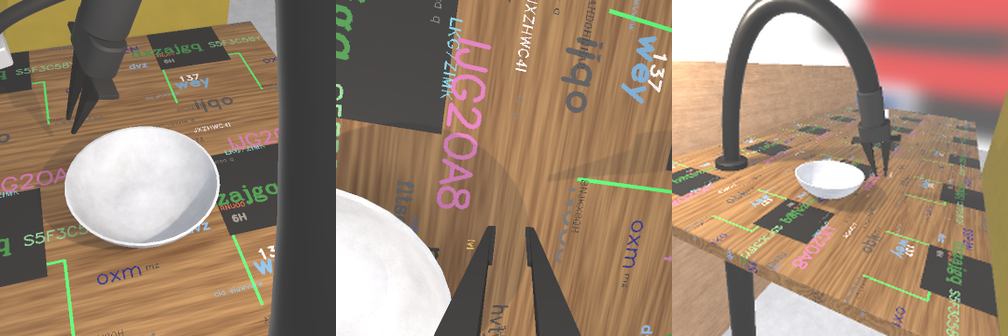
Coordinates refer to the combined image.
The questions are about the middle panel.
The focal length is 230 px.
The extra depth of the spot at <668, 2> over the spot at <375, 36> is 3.3 centimetres.
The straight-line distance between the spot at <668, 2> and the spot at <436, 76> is 20.3 centimetres.
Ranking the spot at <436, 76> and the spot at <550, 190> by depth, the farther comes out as the spot at <550, 190>.
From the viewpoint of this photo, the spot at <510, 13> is 17.1 centimetres away.
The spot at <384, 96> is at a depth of 16.4 centimetres.
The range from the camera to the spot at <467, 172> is 18.1 centimetres.
